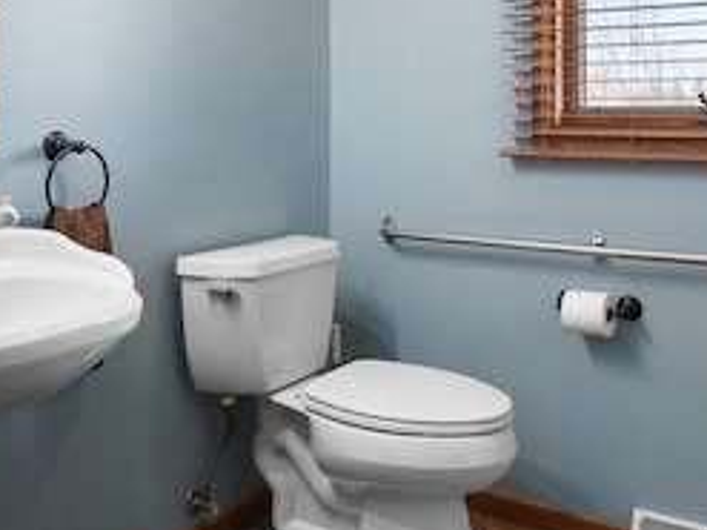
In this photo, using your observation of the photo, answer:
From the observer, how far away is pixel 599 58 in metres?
2.04

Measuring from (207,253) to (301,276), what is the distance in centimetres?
23

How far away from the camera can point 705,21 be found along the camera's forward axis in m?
1.89

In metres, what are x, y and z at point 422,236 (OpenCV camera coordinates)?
(0.19, -0.09, 2.30)

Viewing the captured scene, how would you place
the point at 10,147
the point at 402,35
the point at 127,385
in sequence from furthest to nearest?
the point at 402,35 > the point at 127,385 > the point at 10,147

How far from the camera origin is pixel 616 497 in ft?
7.10

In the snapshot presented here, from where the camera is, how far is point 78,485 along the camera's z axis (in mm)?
1799

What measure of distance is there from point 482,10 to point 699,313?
0.93m

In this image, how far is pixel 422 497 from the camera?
1.83 meters

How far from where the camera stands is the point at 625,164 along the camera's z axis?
6.63 ft

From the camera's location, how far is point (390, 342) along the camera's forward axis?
242cm

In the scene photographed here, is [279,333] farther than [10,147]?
Yes

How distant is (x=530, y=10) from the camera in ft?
6.77

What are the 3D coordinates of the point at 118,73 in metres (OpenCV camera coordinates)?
(-0.51, -0.42, 1.74)

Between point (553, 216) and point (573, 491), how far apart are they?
2.28 ft

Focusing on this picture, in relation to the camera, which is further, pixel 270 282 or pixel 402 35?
pixel 402 35

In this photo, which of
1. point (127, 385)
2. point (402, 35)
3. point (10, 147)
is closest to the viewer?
point (10, 147)

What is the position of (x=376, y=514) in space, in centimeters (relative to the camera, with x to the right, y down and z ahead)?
(5, 52, 189)

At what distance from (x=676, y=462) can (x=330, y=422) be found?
0.87 meters

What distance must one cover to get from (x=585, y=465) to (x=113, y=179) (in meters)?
1.36

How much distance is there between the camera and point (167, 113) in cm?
187

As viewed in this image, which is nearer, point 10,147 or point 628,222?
point 10,147

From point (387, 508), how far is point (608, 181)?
93cm
